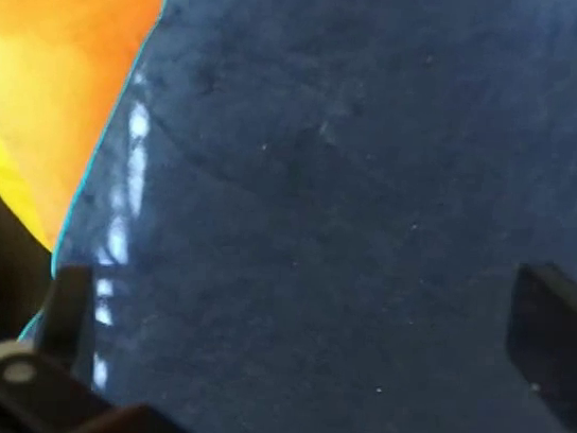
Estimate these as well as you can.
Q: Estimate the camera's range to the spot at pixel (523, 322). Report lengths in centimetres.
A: approximately 16.6 centimetres
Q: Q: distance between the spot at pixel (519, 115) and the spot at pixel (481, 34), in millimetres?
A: approximately 35 millimetres
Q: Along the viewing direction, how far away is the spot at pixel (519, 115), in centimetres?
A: approximately 32.5 centimetres
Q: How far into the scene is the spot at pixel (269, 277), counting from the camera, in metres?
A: approximately 0.332 metres
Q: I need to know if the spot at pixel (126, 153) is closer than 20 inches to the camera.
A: yes
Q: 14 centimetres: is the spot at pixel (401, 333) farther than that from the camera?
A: yes
